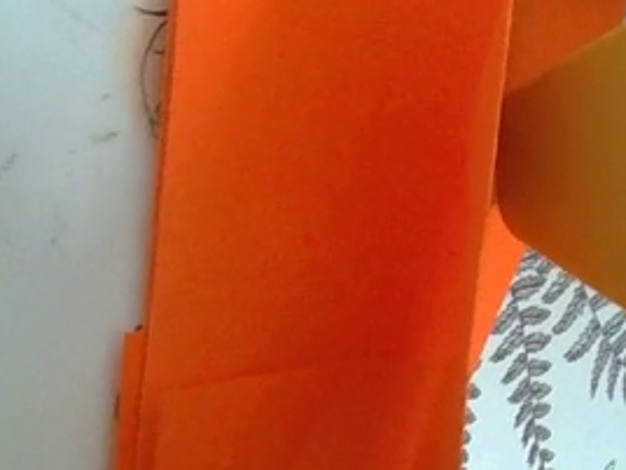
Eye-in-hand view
Prompt: In terms of distance from the camera, by what margin does the spot at pixel [599, 415] exceed the spot at pixel [557, 227]?
Response: Looks like 6.6cm.

Prompt: How far from the spot at pixel [339, 246] is the spot at [332, 59]?
Response: Close to 2.2cm.

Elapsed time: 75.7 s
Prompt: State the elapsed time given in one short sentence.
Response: The elapsed time is 75.7 s.

Prompt: Not the pixel distance, the real one: how far is the spot at pixel [272, 391] from the spot at pixel [599, 415]?
Response: My estimate is 7.7cm.

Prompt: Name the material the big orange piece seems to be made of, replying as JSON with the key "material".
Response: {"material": "paper or thin card"}

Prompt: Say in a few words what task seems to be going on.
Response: Handling a flat, folded item

Prompt: Estimate the camera's range to the spot at [332, 59].
Response: Roughly 11.1cm.

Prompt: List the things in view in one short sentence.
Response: There is a large orange folded piece, a rounded mustard-yellow part at the right edge, a pale surface with dark marks, and a dark leafy pattern on a white background.

